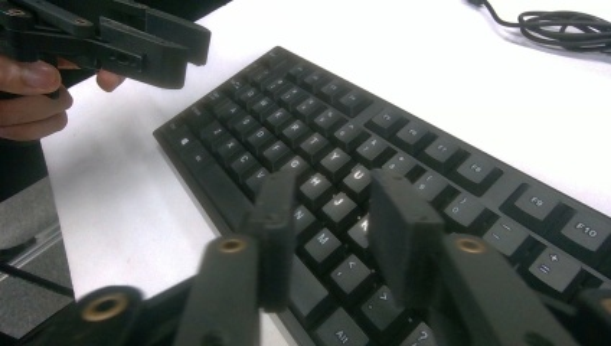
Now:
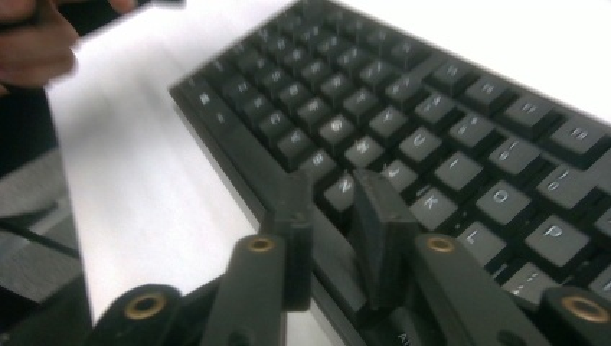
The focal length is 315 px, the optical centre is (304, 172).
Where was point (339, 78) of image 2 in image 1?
[297, 123]
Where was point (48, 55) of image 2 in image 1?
[46, 108]
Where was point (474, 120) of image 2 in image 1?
[401, 158]
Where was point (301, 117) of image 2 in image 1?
[266, 156]
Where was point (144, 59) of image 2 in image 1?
[130, 103]
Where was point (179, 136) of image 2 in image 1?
[163, 174]
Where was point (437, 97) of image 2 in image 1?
[374, 139]
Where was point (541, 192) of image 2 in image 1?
[447, 214]
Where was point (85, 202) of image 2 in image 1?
[75, 235]
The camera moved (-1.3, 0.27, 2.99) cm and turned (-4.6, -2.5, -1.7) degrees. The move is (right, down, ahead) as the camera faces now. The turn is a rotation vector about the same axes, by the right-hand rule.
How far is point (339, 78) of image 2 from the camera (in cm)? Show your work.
Same point in image 1: (297, 123)
Lens distortion: small
Without the rotation = (297, 123) rotated by (4.6, 2.5, 1.7) degrees = (313, 97)
Disparity in x = 313 - 339 = -26 px
Pixels from centre = 313 - 304 = 9 px
Depth = (focal length * move right - pixels from centre * move ahead) / disparity = (315 * (-1.3) - 9 * 2.99) / (-26) = (-409.5 - 26.91) / (-26) = -436.41 / (-26) = 16.8 cm
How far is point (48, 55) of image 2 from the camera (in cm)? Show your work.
Same point in image 1: (46, 108)
Lens distortion: small
Without the rotation = (46, 108) rotated by (4.6, 2.5, 1.7) degrees = (66, 76)
Disparity in y = 76 - 55 = 21 px
Pixels from centre = 76 - 172 = -96 px
Depth = (focal length * move down - pixels from centre * move ahead) / disparity = (315 * 0.27 - (-96) * 2.99) / 21 = (85.05 - (-287.04)) / 21 = 372.09 / 21 = 17.7 cm
